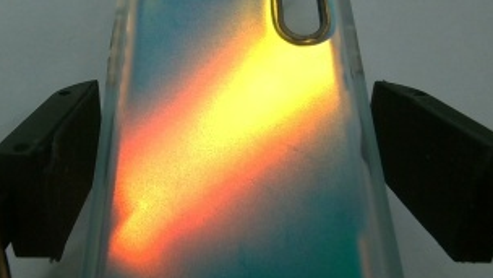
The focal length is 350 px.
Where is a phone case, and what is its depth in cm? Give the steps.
Pixel: (239, 199)
Edges: (102, 118), (368, 115)
Size in pixels = √((368 - 102)² + (118 - 115)²) = 266 px
Physical size ≈ 6.4 cm
Distance from the camera = focal length × physical size / size in pixels = 350 × 6.4 / 266 = 8.4 cm
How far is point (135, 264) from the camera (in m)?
0.073
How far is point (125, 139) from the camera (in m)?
0.083
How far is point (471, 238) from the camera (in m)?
0.069
